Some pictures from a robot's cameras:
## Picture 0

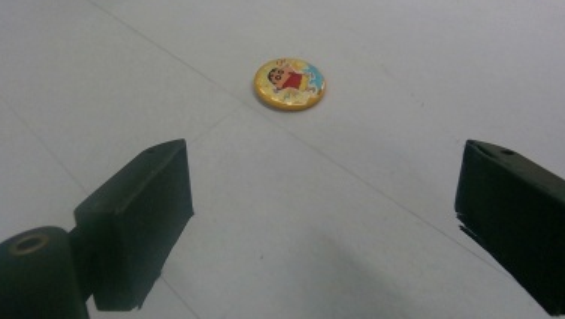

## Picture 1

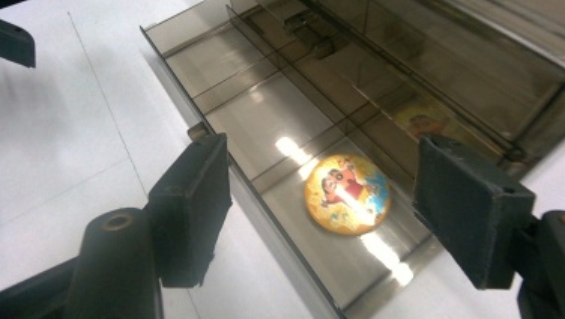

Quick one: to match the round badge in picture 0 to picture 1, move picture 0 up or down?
down
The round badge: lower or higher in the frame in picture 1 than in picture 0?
lower
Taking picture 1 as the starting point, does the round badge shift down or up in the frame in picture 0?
up
